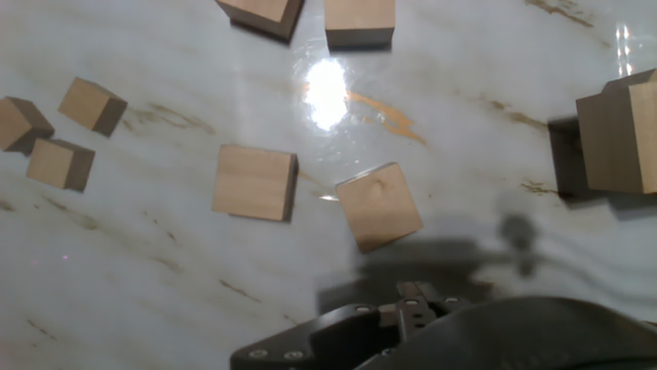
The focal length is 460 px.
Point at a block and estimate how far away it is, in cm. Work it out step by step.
Position in the image: (375, 196)
Opposite edges: (365, 173), (392, 241)
Size in pixels = sqrt((392 - 365)^2 + (241 - 173)^2) = 73 px
Actual size: about 5.2 cm
Depth = focal length * actual size / size in pixels = 460 * 5.2 / 73 = 32.8 cm
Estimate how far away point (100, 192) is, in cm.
37.7
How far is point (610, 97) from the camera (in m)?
0.274
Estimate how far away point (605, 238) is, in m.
0.375
